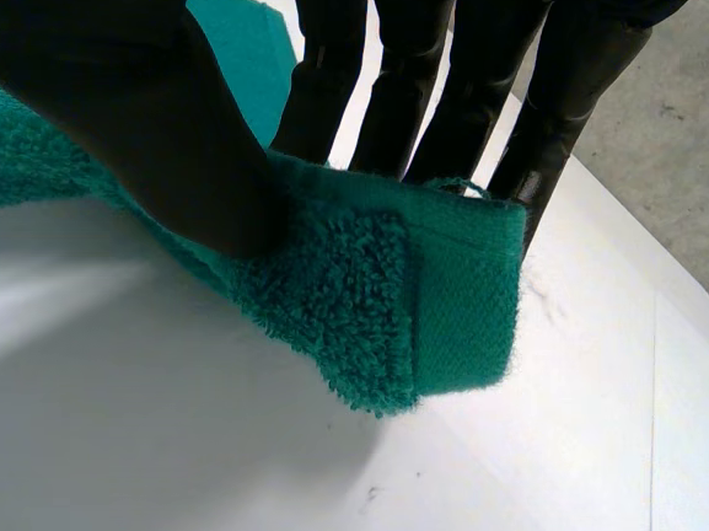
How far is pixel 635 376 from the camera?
0.343m

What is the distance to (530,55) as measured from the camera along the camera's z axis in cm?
63.1

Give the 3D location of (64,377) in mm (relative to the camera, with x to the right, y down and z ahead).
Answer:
(-82, 32, 133)

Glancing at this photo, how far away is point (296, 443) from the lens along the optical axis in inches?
6.40

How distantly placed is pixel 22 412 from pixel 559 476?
0.223 meters

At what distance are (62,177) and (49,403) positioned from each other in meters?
0.076

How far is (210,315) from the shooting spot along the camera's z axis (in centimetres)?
17.3

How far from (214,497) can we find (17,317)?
0.077 m

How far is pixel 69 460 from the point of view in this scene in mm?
122

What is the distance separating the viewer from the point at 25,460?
0.117 meters

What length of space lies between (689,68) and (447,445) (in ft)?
1.878

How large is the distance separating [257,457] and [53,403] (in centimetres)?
6.1

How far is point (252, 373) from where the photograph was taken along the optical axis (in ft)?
0.553

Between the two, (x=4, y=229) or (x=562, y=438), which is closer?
(x=4, y=229)

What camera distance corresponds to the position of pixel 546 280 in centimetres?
35.0

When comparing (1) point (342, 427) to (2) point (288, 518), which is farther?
(1) point (342, 427)

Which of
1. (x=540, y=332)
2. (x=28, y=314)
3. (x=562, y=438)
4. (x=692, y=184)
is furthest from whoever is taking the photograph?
(x=692, y=184)

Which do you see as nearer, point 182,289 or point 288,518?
point 288,518

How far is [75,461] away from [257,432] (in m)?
0.053

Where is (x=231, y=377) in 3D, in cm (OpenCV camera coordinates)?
(-4.2, 3.8, 16.3)

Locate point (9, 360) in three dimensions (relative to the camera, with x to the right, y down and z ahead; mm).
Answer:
(-94, 26, 128)

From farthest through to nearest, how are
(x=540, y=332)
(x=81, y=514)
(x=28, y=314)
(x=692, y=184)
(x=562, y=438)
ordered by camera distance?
(x=692, y=184) → (x=540, y=332) → (x=562, y=438) → (x=28, y=314) → (x=81, y=514)

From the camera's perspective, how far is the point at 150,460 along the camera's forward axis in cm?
13.3
